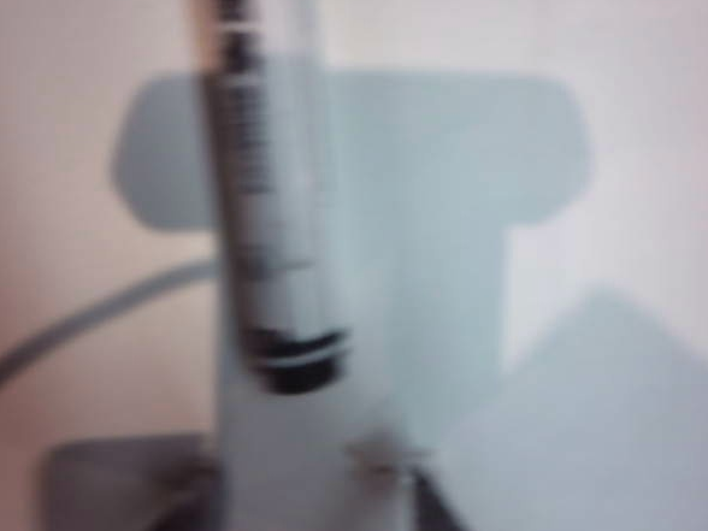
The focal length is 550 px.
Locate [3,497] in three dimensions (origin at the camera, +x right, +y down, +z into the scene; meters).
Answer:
(-0.064, 0.042, 0.102)

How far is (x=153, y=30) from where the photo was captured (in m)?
0.09

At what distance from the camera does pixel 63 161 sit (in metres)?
0.09

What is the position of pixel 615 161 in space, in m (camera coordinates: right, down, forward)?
(0.048, -0.019, 0.099)

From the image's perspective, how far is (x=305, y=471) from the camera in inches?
4.05

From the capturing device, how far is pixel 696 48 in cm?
9.6

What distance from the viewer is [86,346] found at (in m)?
0.10

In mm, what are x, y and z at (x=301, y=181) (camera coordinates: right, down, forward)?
(-9, -14, 92)

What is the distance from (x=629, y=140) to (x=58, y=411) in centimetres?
11.3

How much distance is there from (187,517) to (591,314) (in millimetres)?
79

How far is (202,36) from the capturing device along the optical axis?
0.291ft

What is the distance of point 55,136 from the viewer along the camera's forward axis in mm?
90

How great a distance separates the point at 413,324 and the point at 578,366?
3.4 centimetres

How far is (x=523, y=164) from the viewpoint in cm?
9.8

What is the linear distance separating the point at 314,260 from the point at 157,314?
0.094 ft

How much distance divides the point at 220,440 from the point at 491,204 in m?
0.07

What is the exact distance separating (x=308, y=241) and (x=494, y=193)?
3.5 cm

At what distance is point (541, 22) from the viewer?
0.304 feet
